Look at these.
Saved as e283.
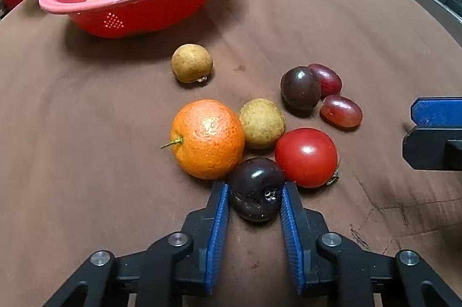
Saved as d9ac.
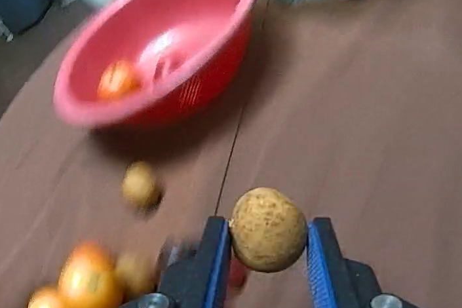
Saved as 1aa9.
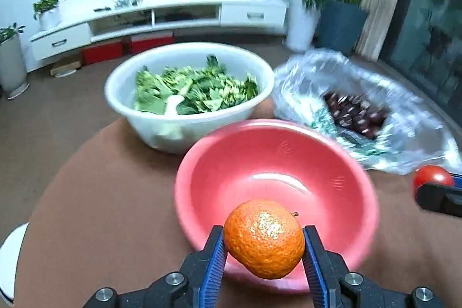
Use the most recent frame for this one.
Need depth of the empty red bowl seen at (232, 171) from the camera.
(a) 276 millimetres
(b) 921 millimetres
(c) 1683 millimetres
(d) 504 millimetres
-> a
